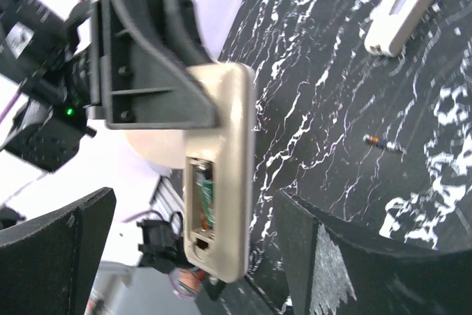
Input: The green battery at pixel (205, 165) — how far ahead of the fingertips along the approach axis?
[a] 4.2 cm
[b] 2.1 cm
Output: [b]
